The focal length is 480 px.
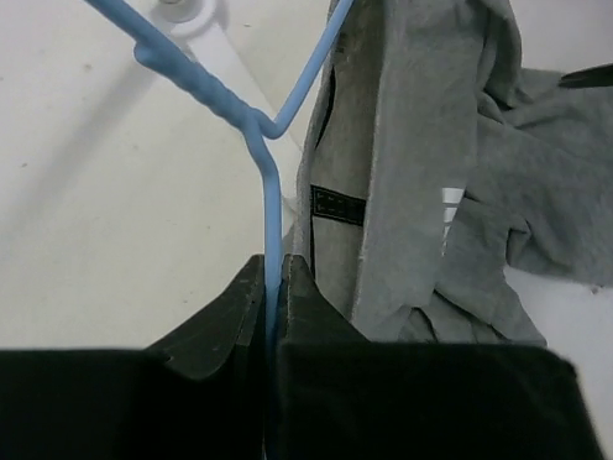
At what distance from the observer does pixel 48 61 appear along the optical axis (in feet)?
1.299

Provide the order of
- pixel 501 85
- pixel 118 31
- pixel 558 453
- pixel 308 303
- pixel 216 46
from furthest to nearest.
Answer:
pixel 118 31
pixel 216 46
pixel 501 85
pixel 308 303
pixel 558 453

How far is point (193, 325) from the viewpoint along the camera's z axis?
8.9 centimetres

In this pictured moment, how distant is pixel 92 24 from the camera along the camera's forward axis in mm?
392

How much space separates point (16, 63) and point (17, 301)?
20.3 centimetres

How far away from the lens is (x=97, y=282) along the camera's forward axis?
38.5 centimetres

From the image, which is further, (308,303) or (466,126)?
(466,126)

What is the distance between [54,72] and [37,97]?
0.085 ft

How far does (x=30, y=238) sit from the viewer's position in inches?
15.47

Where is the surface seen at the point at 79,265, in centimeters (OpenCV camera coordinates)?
(-18.5, 2.8, 38.7)

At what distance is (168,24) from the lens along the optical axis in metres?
0.355

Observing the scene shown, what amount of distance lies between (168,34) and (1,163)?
186 mm

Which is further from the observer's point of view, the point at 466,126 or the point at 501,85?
the point at 501,85

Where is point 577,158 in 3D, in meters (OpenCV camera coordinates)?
(0.185, -0.049, 0.330)

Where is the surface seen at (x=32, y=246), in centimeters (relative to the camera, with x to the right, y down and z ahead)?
(-22.8, 1.4, 39.2)

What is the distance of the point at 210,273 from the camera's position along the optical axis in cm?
37.3

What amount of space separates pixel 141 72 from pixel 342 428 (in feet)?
1.332

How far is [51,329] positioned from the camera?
388 mm

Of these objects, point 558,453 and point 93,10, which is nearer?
point 558,453

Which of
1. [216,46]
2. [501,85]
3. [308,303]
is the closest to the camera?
[308,303]

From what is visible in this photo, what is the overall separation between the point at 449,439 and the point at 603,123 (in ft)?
1.197

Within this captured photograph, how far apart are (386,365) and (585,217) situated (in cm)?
34.9

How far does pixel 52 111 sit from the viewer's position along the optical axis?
0.394 metres
